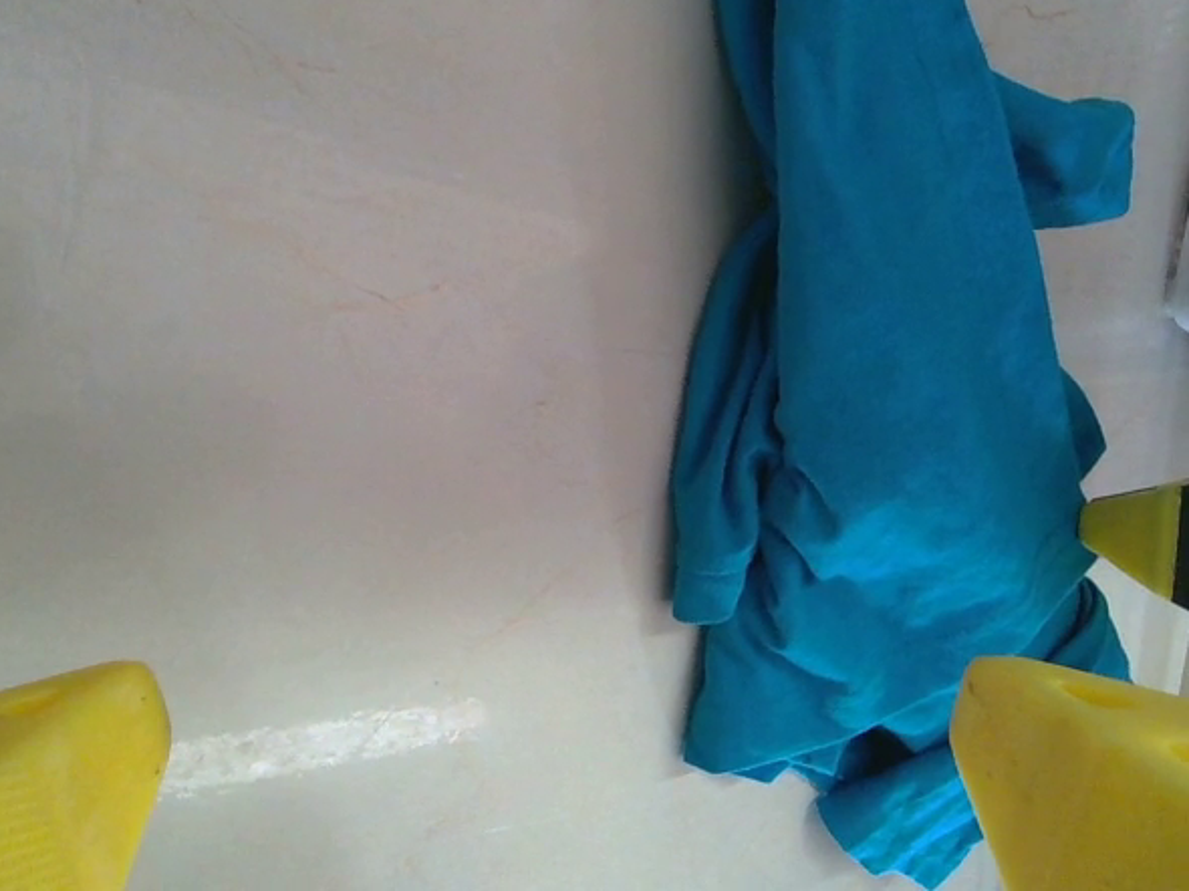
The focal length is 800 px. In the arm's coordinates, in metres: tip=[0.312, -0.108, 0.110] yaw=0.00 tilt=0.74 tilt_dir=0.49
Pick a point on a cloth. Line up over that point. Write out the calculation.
Cloth: at (891, 438)
Where the gripper would land: (282, 534)
Gap right in the image ≈ 0.153 m
Gap up in the image ≈ 0.009 m
Image right, in the arm's axes = (cos(yaw), sin(yaw)) = (cos(0.00), sin(0.00)) = (1.000, 0.000)
Image up, in the arm's axes = (-sin(yaw), cos(yaw)) = (0.000, 1.000)
Move = gap right * image right + gap up * image up = 0.153 * (1.000, 0.000) + 0.009 * (0.000, 1.000) = (0.153, 0.009) m
Target = tip + move = (0.312, -0.108) + (0.153, 0.009) = (0.465, -0.099) m
Distance to move = sqrt(0.153^2 + 0.009^2) = 0.153 m
Lined up already (within 0.02 m)? 0.153 >= 0.02, so no
